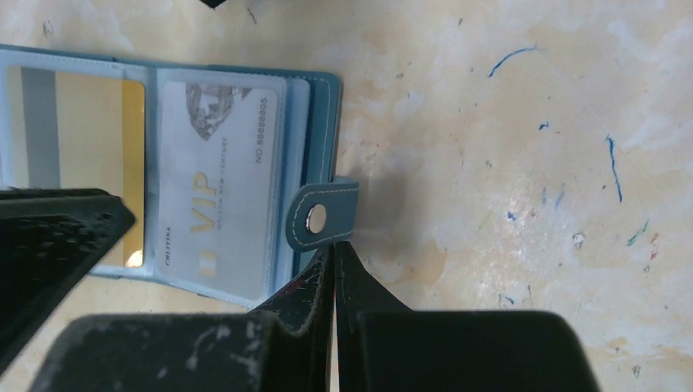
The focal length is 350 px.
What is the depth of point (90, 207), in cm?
10.9
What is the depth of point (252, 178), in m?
0.143
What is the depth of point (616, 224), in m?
0.130
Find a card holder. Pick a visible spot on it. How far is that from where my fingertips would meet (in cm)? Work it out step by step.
Where the fingertips would meet: pixel (337, 247), depth ≈ 14.9 cm
Card holder: pixel (309, 90), depth ≈ 13.6 cm
Ahead = object depth − fingertip depth = 13.6 − 14.9 = -1.3 cm
Right of the fingertips ≈ -1.0 cm
Down from the fingertips ≈ -6.2 cm
Total distance = √(ahead² + right² + down²) = √((-1.3)² + (-1.0)² + (-6.2)²) = 6.4 cm
